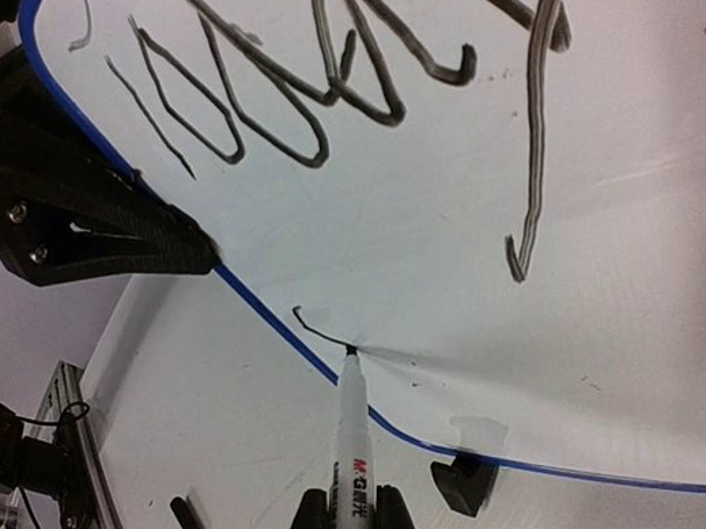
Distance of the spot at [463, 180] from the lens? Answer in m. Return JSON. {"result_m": 0.070}
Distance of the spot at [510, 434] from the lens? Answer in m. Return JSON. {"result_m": 0.140}
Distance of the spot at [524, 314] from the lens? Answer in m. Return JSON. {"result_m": 0.089}
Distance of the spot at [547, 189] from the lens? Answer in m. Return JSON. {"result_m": 0.063}
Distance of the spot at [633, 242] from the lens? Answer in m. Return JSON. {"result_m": 0.062}
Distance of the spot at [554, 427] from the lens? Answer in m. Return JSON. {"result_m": 0.122}
